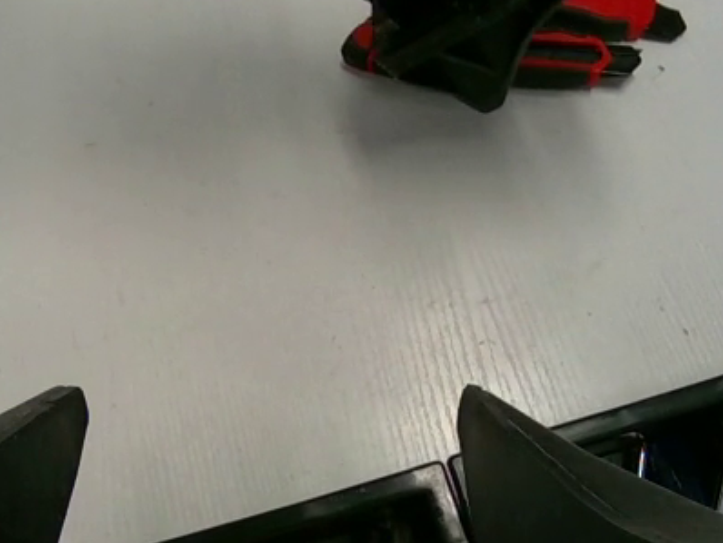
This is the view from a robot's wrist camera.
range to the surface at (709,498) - 12.1 inches
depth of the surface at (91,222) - 15.8 inches
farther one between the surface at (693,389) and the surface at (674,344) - the surface at (674,344)
